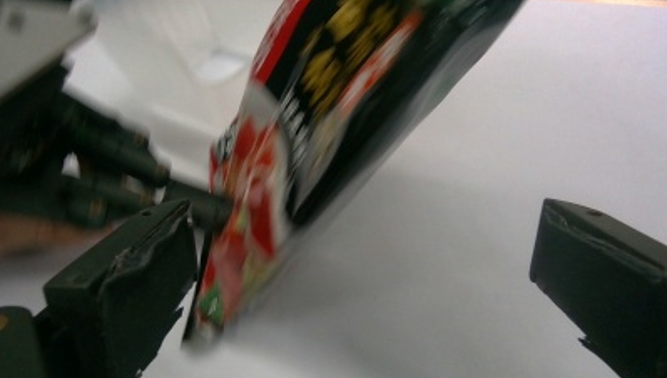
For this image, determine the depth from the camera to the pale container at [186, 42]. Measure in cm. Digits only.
36
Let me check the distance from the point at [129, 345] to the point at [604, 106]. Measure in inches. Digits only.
12
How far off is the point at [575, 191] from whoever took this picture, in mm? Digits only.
208
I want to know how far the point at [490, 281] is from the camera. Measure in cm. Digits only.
18
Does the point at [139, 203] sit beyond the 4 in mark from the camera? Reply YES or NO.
YES.
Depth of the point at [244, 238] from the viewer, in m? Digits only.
0.17
